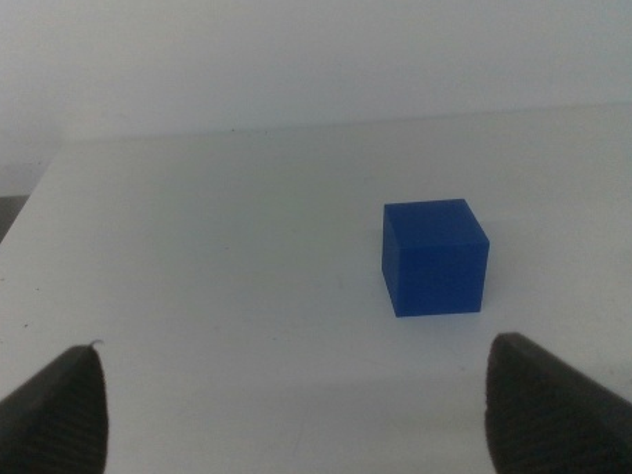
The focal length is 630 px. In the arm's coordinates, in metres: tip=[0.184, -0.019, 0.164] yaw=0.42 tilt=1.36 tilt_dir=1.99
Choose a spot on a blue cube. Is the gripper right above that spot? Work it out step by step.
Blue cube: pixel (436, 245)
Spot straight below the gripper: below the image
Gap right in the image ≈ 0.085 m
Gap up in the image ≈ 0.202 m
Image right, in the arm's axes = (cos(yaw), sin(yaw)) = (cos(0.42), sin(0.42)) = (0.913, 0.408)
Image up, in the arm's axes = (-sin(yaw), cos(yaw)) = (-0.408, 0.913)
Move = gap right * image right + gap up * image up = 0.085 * (0.913, 0.408) + 0.202 * (-0.408, 0.913) = (-0.005, 0.219) m
New position = tip + move = (0.184, -0.019) + (-0.005, 0.219) = (0.179, 0.200) m
Distance to move = sqrt((-0.005)^2 + 0.219^2) = 0.219 m
Lined up (within 0.02 m)? 0.219 >= 0.02, so no
